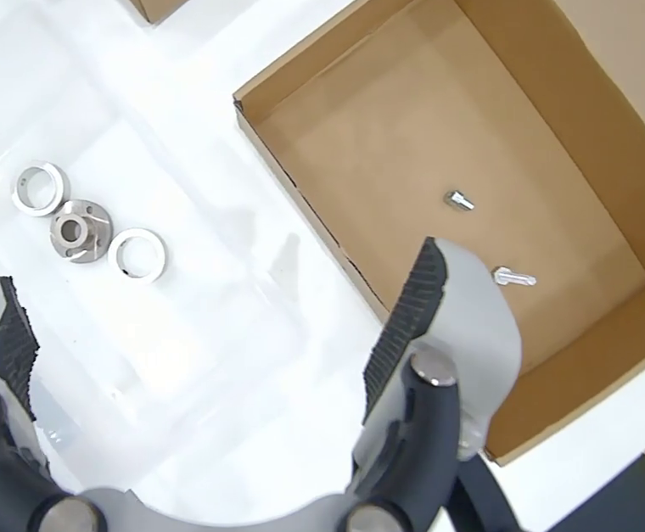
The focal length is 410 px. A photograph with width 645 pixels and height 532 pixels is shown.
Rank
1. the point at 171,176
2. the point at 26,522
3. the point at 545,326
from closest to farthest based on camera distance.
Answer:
the point at 26,522 → the point at 171,176 → the point at 545,326

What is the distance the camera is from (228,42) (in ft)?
1.095

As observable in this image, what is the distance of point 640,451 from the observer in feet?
1.320

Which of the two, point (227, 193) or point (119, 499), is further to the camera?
point (227, 193)

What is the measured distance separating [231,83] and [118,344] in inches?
9.86

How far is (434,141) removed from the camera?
0.358 m

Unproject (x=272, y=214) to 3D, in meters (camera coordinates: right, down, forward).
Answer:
(-0.047, -0.044, 0.348)

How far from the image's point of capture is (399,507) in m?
0.068

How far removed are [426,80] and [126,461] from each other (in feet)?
1.388

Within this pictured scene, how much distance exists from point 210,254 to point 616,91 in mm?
318

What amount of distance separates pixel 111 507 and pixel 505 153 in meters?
0.380

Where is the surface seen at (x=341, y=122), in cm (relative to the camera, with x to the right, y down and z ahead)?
(1.3, -11.9, 34.7)

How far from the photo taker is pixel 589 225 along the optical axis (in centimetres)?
37.9

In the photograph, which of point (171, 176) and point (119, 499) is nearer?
point (119, 499)

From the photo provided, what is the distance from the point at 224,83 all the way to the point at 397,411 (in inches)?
12.87

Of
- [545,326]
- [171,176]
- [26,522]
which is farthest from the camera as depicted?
[545,326]

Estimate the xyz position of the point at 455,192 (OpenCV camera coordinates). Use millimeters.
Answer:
(102, -59, 355)

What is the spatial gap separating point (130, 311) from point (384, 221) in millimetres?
234

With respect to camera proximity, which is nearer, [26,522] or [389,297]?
[26,522]

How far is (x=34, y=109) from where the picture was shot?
313 mm

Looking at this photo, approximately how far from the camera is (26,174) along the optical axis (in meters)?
0.306

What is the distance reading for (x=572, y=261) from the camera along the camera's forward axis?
379 millimetres

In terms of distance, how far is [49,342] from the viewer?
0.328m
